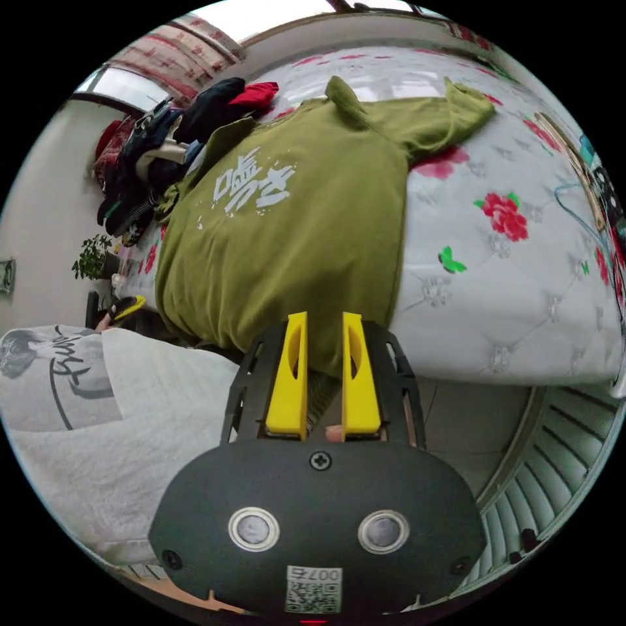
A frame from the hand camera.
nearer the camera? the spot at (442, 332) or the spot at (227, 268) the spot at (442, 332)
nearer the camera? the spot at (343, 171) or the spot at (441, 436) the spot at (343, 171)
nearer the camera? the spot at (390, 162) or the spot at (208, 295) the spot at (390, 162)
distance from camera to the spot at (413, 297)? 20.1 centimeters
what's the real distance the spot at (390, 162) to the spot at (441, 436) 127.0 centimeters
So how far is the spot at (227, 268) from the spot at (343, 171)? 26.7 centimeters
